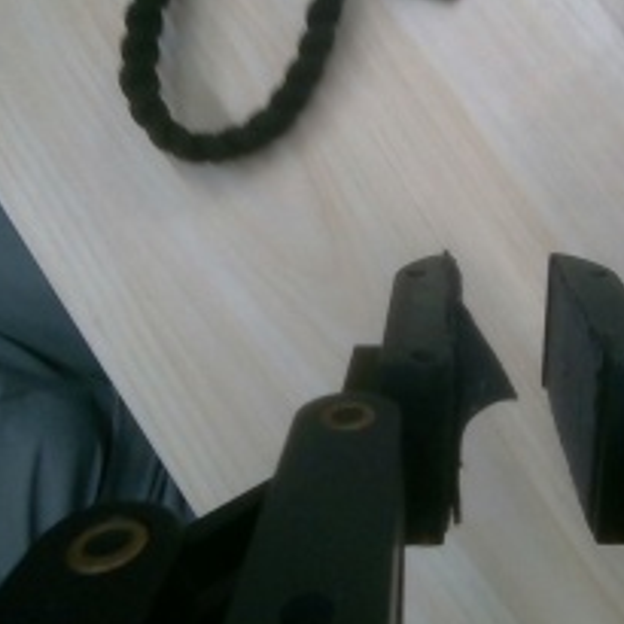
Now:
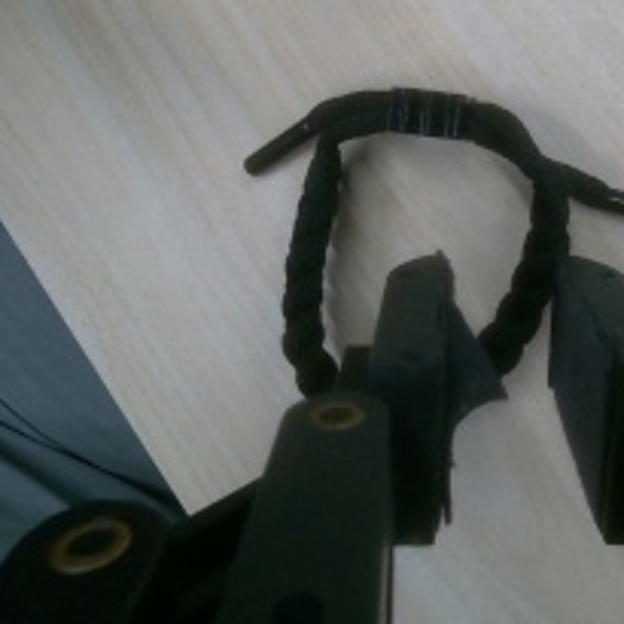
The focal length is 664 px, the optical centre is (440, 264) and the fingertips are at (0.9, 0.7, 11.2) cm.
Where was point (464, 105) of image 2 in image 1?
out of view
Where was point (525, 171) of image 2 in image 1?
out of view
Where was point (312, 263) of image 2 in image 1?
[147, 39]
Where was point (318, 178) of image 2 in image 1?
out of view
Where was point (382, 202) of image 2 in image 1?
out of view
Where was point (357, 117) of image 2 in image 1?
out of view
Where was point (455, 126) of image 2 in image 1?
out of view
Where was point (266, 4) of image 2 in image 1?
out of view
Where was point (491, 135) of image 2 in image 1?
out of view
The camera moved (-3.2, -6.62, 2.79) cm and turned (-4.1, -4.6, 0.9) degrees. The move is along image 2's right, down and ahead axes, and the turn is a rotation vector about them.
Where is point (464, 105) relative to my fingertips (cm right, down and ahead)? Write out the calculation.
Same point in image 1: out of view, so can't triangulate
Depth by eye ≈ 12.1 cm
Right of the camera = (x − centre x) × depth / focal length = (464 − 440) × 12.1 / 664 = 0.4 cm
Down from the camera = (y − centre y) × depth / focal length = (105 − 264) × 12.1 / 664 = -2.9 cm
From the fingertips = (right, down, depth) − fingertips = (0.4, -2.9, 12.1) − (0.9, 0.7, 11.2) = (-0.5, -3.6, 0.9) cm
Is that point where the fingertips would close? no
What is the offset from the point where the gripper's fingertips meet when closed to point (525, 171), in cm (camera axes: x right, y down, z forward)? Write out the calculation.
Same point in image 1: out of view, so can't triangulate
Depth by eye ≈ 11.8 cm
Right of the camera = (x − centre x) × depth / focal length = (525 − 440) × 11.8 / 664 = 1.5 cm
Down from the camera = (y − centre y) × depth / focal length = (171 − 264) × 11.8 / 664 = -1.7 cm
From the fingertips = (right, down, depth) − fingertips = (1.5, -1.7, 11.8) − (0.9, 0.7, 11.2) = (0.6, -2.4, 0.6) cm
Is that point where the fingertips would close? no
